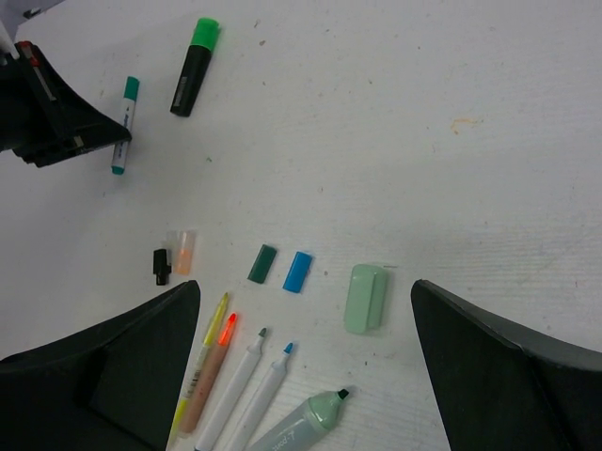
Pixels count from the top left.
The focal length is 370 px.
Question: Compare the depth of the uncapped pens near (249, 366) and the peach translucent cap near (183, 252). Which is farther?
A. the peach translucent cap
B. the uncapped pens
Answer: A.

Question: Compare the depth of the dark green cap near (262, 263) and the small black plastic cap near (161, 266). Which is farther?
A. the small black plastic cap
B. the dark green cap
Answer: A.

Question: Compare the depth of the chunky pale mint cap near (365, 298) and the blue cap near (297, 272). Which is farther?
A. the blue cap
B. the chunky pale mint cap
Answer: A.

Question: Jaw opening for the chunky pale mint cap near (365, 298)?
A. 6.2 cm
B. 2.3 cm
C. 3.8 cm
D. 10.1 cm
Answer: B.

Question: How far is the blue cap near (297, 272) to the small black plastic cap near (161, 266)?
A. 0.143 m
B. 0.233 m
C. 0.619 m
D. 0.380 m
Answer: A.

